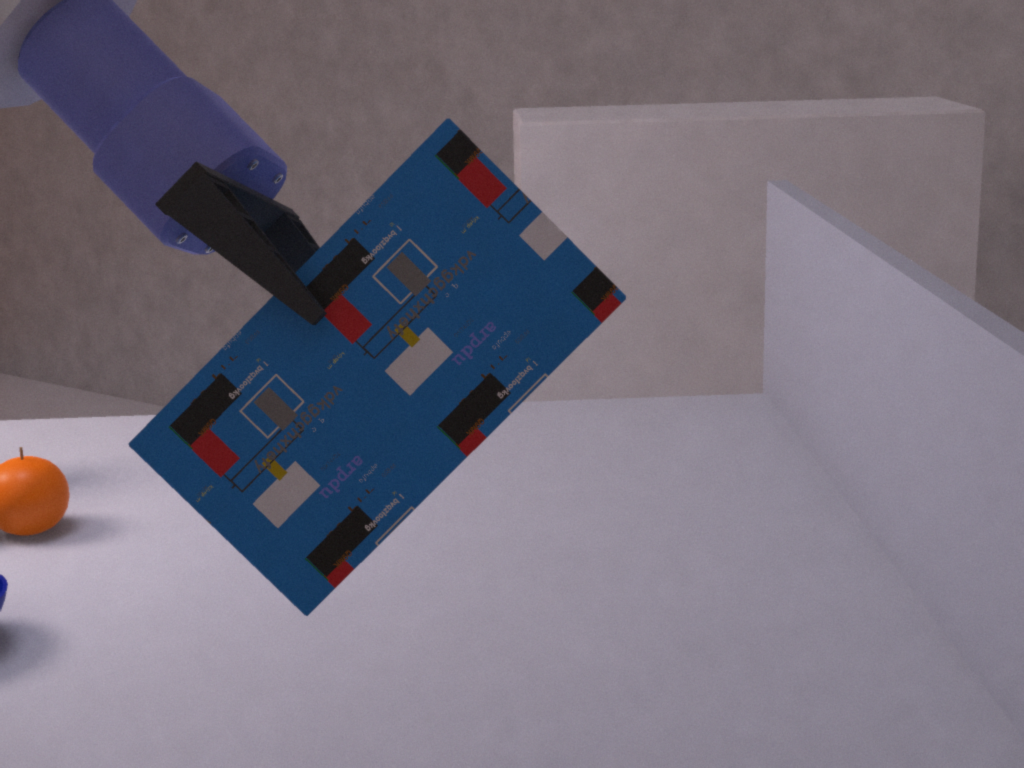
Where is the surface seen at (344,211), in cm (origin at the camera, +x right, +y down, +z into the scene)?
(-40.3, -41.5, 370.3)

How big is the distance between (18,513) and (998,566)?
0.75 meters

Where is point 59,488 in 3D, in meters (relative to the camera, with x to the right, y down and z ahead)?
(-0.369, 0.085, 1.254)

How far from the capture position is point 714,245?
2001mm

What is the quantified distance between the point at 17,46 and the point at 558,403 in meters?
1.03

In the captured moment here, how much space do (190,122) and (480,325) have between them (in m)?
0.13

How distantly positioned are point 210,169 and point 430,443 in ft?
0.42

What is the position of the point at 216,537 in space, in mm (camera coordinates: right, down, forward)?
(-240, 125, 1252)

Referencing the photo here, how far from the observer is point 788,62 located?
2969 mm

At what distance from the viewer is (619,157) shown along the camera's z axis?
1964 mm

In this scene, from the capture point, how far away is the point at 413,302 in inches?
22.47

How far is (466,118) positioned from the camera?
3.43 meters

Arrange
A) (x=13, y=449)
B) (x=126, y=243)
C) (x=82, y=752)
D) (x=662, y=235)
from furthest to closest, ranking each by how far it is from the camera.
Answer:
(x=126, y=243) → (x=662, y=235) → (x=13, y=449) → (x=82, y=752)

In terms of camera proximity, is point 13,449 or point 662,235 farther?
point 662,235

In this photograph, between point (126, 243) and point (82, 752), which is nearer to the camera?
point (82, 752)

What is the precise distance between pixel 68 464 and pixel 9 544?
20.3 centimetres

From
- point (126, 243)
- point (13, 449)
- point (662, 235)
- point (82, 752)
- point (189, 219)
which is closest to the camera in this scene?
point (189, 219)

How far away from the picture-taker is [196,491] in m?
0.58

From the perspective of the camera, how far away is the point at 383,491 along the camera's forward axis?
57.8 centimetres

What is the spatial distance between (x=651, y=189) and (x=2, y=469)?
99.4 centimetres

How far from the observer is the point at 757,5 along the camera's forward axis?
9.768 ft

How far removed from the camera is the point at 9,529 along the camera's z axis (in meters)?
1.25

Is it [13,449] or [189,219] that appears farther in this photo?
[13,449]
